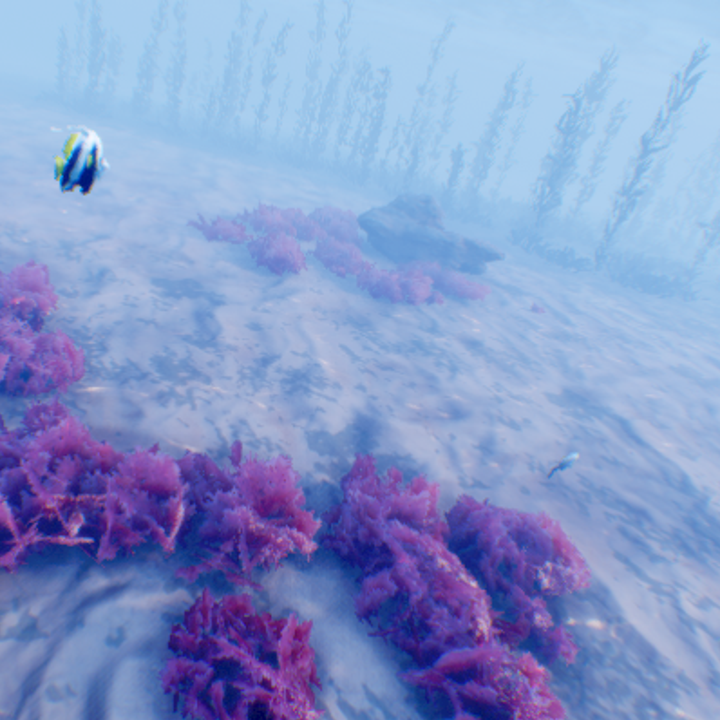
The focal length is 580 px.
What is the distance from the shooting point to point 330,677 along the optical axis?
4563 mm

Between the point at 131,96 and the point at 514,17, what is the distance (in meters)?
31.9

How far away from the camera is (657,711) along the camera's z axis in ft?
17.3

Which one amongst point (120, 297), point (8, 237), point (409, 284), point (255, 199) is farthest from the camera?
point (255, 199)

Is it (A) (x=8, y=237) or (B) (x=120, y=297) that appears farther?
(A) (x=8, y=237)

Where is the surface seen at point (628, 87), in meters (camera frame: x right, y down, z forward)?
(32.04, -33.18, 72.97)

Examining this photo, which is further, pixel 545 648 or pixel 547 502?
pixel 547 502

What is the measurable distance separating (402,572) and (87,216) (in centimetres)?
1206

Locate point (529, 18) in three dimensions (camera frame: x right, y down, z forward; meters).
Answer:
(12.98, -26.82, 46.09)

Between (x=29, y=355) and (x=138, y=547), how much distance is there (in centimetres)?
314

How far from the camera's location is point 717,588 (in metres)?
7.13

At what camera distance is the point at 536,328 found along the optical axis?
14.8 metres

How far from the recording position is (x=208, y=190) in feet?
64.7

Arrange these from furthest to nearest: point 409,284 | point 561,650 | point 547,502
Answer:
point 409,284 → point 547,502 → point 561,650

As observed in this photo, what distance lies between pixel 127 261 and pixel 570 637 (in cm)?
993

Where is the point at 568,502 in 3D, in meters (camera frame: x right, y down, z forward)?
(2.64, 1.81, 7.90)

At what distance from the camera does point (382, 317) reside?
12456mm

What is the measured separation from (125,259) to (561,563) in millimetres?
9580

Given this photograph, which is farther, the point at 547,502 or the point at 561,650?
the point at 547,502

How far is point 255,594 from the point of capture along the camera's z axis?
503 centimetres

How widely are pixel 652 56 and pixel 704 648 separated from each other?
56192 millimetres

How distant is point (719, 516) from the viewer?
342 inches

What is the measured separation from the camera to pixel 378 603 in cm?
521
